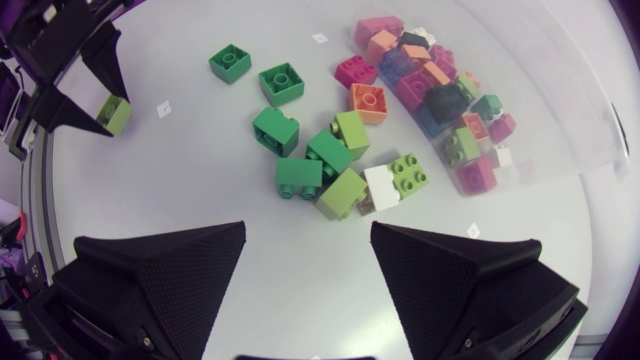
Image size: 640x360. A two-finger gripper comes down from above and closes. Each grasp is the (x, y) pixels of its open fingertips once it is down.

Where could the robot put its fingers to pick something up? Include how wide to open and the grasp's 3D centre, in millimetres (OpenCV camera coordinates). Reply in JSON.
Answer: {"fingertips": [[199, 76], [266, 67]], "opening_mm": 74, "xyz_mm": [-82, -102, 212]}

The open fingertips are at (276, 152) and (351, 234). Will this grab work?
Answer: No

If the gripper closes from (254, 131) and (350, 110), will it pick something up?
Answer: No

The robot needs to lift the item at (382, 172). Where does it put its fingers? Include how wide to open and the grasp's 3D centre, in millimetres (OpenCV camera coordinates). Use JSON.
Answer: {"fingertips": [[319, 124], [352, 224]], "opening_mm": 90, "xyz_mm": [20, 3, 184]}

